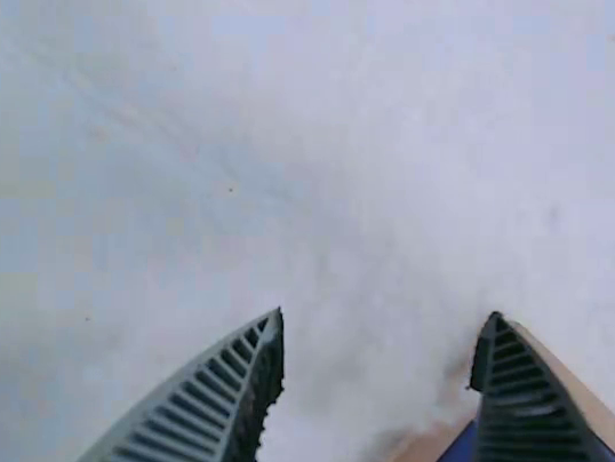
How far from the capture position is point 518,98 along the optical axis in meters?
0.190

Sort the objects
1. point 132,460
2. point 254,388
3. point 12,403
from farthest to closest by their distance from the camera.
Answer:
1. point 12,403
2. point 254,388
3. point 132,460

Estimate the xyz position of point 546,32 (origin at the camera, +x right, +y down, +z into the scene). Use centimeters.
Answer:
(8.9, -7.4, 19.5)

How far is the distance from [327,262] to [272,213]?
0.025 m

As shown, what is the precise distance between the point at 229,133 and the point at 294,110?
24 mm

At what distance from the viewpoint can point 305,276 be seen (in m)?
0.174

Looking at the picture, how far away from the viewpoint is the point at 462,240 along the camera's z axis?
181 millimetres

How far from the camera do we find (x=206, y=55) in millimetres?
179

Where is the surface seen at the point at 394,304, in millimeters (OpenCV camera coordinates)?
(29, 25, 176)

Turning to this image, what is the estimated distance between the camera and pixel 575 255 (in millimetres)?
184

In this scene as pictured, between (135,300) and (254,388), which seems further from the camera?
(135,300)

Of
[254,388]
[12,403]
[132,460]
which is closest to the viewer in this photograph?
[132,460]

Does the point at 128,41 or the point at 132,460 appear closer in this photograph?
the point at 132,460

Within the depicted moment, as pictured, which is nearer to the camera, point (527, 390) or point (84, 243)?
point (527, 390)

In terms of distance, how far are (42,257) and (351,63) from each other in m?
0.123

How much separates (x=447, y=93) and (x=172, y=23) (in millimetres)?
100

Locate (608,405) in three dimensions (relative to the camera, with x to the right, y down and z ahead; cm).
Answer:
(10.4, 6.0, 18.1)

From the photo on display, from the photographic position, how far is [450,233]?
0.592 feet

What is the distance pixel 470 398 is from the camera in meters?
0.175

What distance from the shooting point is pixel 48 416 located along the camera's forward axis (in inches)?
6.37

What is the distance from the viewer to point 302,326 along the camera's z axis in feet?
0.564

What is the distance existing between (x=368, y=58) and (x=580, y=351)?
0.126 meters

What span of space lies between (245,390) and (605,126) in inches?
6.55
